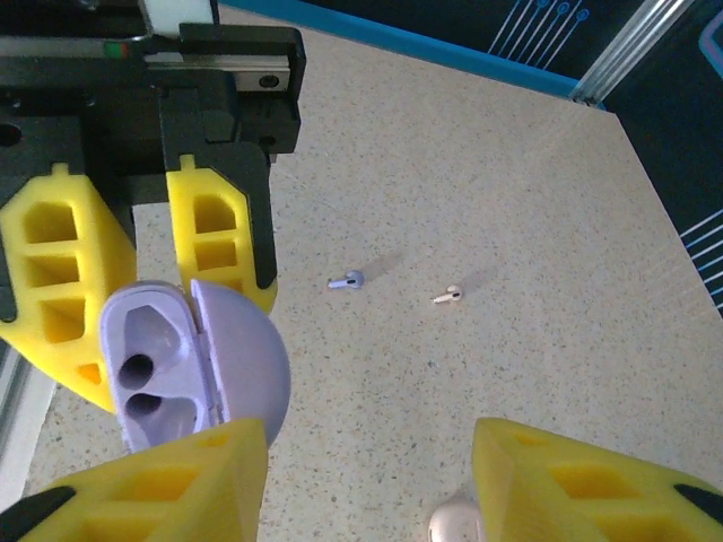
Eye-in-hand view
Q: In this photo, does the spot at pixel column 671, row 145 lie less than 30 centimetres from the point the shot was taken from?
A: No
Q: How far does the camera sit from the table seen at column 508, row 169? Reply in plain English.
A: 56.6 centimetres or so.
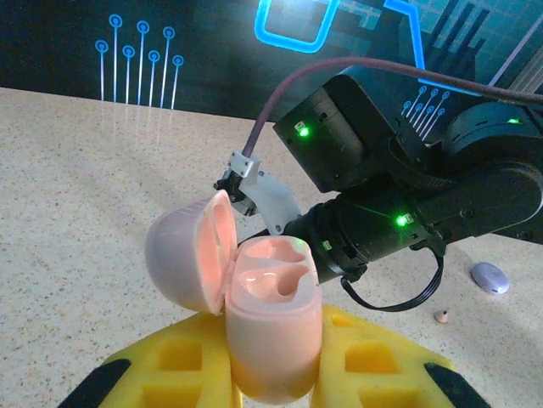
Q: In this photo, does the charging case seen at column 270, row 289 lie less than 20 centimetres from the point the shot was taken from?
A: Yes
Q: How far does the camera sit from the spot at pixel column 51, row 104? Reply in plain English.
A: 48.6 centimetres or so.
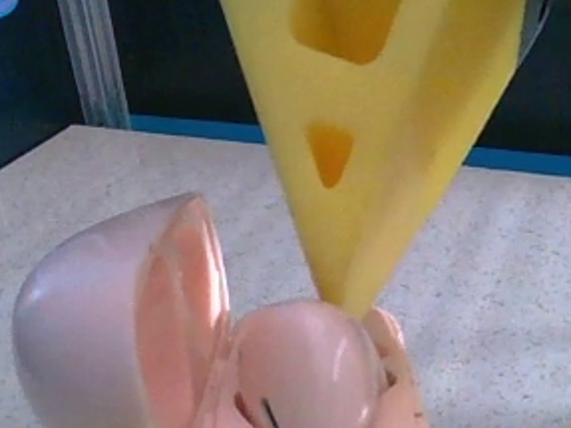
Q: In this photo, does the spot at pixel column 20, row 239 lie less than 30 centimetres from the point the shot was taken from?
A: No
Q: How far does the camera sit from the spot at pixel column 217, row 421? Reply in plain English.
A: 6.8 centimetres or so.
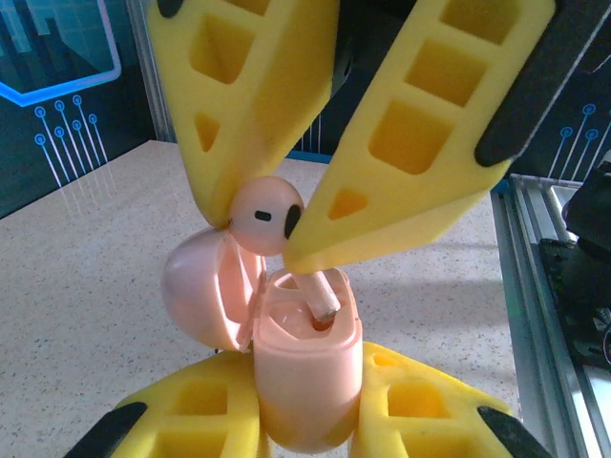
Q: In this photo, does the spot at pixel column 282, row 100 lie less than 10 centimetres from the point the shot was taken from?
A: Yes
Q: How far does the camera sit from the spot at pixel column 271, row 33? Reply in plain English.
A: 6.2 centimetres or so.
